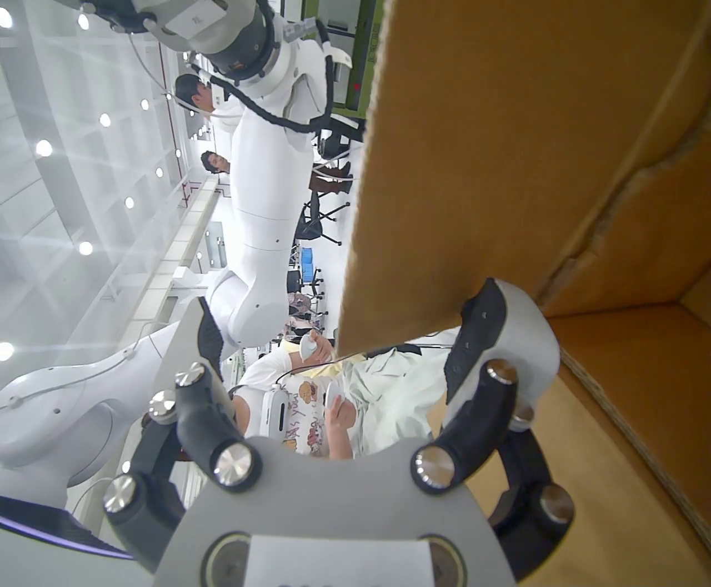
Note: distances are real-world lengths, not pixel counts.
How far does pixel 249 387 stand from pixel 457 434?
3.264 ft

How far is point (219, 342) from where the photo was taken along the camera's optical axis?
10.5 cm

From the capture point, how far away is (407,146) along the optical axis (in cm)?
6.9

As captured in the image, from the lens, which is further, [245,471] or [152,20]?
[152,20]

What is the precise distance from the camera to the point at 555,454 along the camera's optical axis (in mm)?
119

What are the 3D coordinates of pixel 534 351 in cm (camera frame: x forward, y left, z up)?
(7.5, -5.6, -2.0)

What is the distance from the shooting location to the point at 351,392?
3.000 ft

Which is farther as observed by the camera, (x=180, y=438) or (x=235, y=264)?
(x=235, y=264)

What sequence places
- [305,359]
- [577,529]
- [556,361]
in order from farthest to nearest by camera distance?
[305,359] → [577,529] → [556,361]

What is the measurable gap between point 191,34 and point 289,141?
0.12m

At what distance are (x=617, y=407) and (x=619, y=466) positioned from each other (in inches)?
0.93

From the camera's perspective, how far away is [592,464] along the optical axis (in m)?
0.10

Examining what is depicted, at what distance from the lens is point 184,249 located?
206.09 inches

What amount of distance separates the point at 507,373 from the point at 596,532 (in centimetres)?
10.6

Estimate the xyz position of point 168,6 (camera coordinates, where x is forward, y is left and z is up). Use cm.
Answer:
(14.6, 11.1, 17.4)

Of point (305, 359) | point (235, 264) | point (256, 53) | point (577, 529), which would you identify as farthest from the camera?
point (305, 359)

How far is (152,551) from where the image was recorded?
52 mm

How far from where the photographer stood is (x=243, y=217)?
324mm

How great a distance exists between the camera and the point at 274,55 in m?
0.21

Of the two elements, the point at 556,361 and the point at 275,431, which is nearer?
the point at 556,361

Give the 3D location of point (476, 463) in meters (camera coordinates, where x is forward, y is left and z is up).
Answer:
(0.059, -0.030, -0.042)

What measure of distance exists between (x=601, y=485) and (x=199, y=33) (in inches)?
13.44

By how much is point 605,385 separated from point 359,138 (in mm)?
2180
